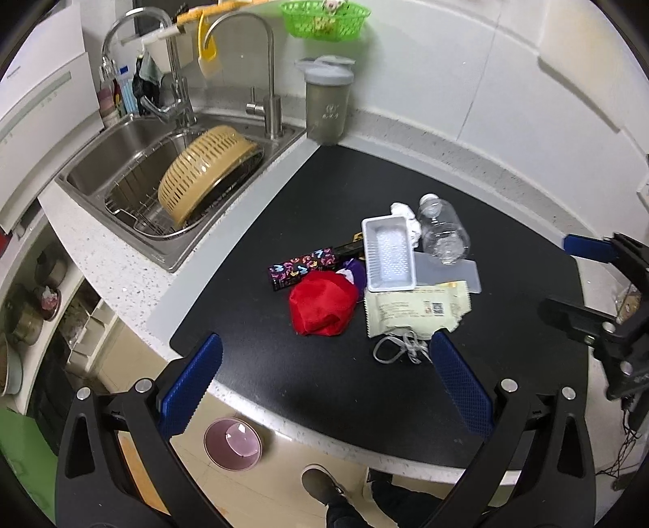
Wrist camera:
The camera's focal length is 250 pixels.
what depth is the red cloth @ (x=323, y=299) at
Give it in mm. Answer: 226 mm
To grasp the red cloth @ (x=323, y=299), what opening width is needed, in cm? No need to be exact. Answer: 6 cm
